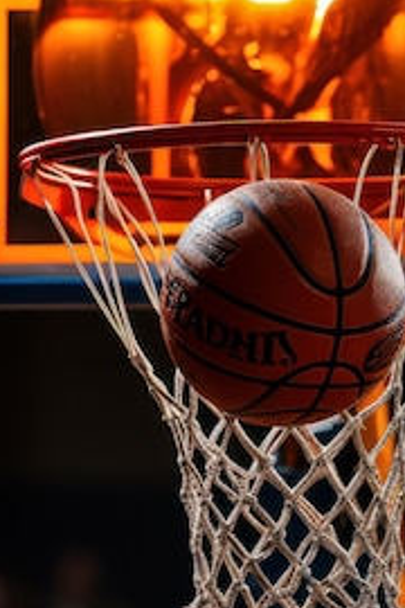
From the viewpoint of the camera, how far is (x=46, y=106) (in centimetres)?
709

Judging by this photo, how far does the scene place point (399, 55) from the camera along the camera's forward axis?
6.82 metres

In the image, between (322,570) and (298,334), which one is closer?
(298,334)

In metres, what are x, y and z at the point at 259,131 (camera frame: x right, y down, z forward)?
(0.09, -0.26, 6.00)

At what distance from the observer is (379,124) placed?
5965 mm

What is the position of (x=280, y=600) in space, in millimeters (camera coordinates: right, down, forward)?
(121, 463, 6119)

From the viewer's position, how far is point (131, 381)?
28081 millimetres

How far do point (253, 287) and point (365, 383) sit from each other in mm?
261

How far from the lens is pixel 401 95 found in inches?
269

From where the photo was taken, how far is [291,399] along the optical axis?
18.9 ft

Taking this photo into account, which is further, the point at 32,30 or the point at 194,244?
the point at 32,30

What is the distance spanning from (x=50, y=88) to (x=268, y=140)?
1.05 m

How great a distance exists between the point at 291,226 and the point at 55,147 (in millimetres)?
798

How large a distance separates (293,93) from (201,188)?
9.2 inches

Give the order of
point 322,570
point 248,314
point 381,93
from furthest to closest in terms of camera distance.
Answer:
point 322,570
point 381,93
point 248,314

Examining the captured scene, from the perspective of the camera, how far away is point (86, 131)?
6.84 m

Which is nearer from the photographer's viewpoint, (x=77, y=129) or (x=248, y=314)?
(x=248, y=314)

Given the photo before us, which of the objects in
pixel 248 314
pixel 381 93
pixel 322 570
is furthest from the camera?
pixel 322 570

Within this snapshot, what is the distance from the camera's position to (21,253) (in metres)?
7.11

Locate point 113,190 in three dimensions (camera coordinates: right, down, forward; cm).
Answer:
(-15, -20, 675)

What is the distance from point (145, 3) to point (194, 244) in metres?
1.32

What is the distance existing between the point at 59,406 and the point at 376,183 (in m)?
21.7

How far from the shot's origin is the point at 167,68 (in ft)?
22.7
